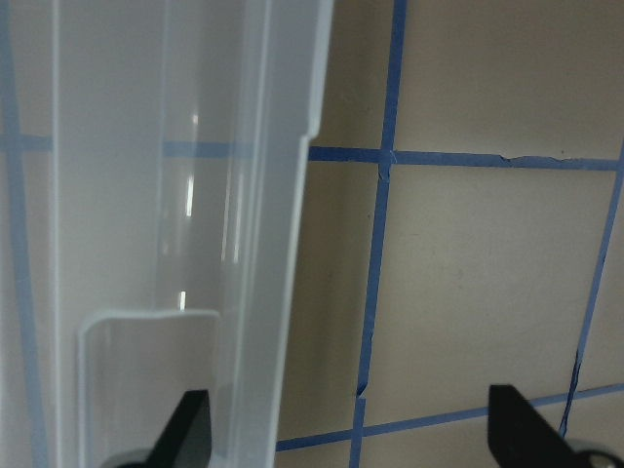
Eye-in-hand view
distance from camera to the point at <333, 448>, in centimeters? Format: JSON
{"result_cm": 38.9}

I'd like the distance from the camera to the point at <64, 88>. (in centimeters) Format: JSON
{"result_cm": 26.1}

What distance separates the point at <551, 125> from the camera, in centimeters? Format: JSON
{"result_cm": 37.2}

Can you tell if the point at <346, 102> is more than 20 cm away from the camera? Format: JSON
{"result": true}

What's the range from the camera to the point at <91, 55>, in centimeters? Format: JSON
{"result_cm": 26.1}

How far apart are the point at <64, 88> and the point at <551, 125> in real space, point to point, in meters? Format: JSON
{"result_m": 0.358}

